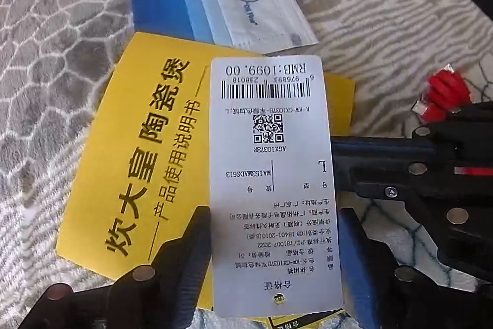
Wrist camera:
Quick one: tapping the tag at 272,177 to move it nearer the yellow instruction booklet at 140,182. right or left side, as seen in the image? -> right
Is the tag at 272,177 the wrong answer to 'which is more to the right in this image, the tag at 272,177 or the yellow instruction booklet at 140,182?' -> no
